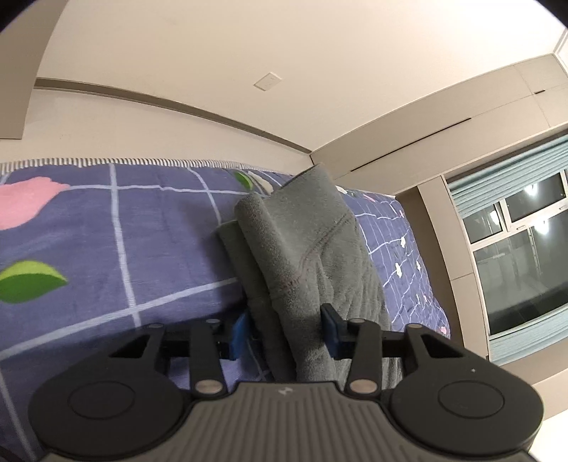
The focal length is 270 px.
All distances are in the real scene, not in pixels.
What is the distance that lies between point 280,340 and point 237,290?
35 mm

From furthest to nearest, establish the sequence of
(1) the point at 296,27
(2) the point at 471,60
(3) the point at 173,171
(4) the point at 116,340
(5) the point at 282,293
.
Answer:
1. (2) the point at 471,60
2. (1) the point at 296,27
3. (3) the point at 173,171
4. (5) the point at 282,293
5. (4) the point at 116,340

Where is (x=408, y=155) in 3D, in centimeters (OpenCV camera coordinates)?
(83.7, -62.5, 160.1)

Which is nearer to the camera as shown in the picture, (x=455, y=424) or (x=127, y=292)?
(x=455, y=424)

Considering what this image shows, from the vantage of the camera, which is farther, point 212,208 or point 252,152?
point 252,152

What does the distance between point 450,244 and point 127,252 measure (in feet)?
6.122

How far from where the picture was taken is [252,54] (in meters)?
0.794

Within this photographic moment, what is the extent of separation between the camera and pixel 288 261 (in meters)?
0.131

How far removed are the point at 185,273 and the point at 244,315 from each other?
0.116 ft

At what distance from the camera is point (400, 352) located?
93mm

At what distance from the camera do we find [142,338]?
0.264 ft

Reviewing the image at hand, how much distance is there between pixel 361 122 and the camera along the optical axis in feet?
5.522

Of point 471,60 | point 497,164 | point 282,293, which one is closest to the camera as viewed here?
point 282,293

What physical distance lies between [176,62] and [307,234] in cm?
90.1

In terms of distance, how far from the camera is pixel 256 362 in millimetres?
131

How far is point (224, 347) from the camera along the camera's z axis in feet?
0.303

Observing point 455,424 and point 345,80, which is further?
point 345,80

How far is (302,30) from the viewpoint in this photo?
72.8cm

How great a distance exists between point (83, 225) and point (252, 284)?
0.284 feet

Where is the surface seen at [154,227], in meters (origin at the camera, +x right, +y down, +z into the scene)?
(-0.065, -0.009, 0.117)

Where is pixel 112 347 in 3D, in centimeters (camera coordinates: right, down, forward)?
(-6.0, 3.4, 7.1)

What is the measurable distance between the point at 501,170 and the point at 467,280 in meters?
1.013

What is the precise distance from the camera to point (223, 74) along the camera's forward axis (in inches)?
33.61
